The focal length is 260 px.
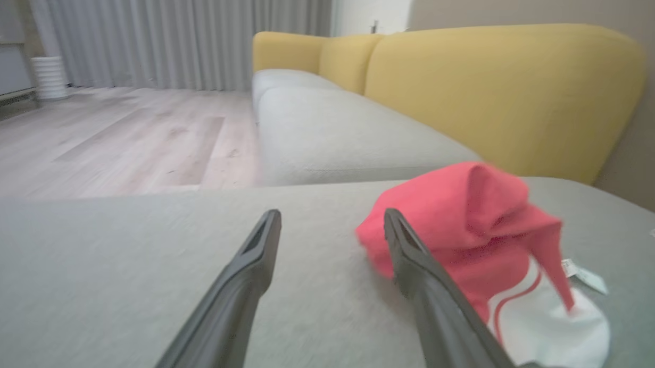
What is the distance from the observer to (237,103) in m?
2.694

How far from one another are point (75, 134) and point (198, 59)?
6.485ft

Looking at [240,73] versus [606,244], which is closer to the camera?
[606,244]

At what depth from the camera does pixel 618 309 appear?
0.656 feet

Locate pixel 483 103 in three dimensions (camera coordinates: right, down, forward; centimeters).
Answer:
(44.9, -23.2, 74.5)

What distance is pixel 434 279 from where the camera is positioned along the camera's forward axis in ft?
0.236

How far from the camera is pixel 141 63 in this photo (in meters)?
3.015

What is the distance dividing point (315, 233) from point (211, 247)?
0.321 feet

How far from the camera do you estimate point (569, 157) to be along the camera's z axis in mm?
627

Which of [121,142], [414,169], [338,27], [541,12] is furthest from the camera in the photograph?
[338,27]

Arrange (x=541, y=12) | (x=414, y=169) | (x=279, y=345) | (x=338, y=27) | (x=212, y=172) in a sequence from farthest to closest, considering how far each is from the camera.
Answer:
1. (x=338, y=27)
2. (x=212, y=172)
3. (x=541, y=12)
4. (x=414, y=169)
5. (x=279, y=345)

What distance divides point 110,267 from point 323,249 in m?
0.178

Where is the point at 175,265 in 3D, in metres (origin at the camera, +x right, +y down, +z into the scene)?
(-0.127, 0.068, 0.214)

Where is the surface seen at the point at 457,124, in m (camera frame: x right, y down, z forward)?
(0.420, -0.191, 0.838)

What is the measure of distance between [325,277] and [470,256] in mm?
108

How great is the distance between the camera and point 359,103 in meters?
1.087

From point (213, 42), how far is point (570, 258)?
145.72 inches

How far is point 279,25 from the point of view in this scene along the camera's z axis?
3.201 meters

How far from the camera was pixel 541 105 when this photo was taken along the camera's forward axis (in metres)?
0.599

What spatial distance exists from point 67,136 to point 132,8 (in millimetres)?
2121

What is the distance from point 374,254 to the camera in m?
0.181

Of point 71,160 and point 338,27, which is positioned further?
point 338,27
